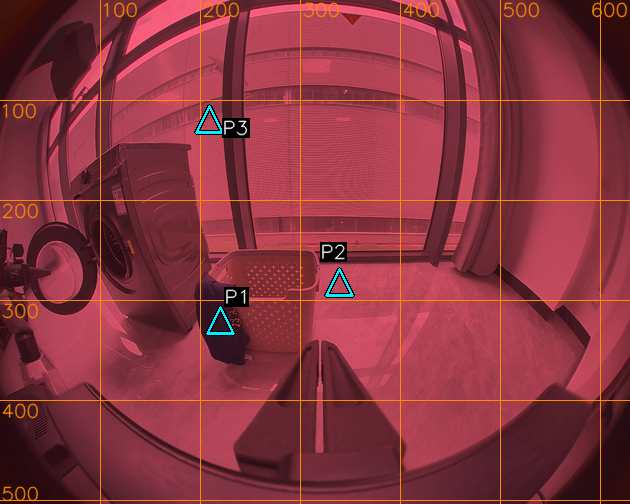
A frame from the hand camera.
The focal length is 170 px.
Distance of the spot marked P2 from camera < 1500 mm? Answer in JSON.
{"answer": true}

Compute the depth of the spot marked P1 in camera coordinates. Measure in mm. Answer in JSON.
{"answer_mm": 450}

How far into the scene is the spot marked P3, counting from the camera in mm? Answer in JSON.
{"answer_mm": 855}

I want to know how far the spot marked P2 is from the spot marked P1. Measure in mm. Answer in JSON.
{"answer_mm": 758}

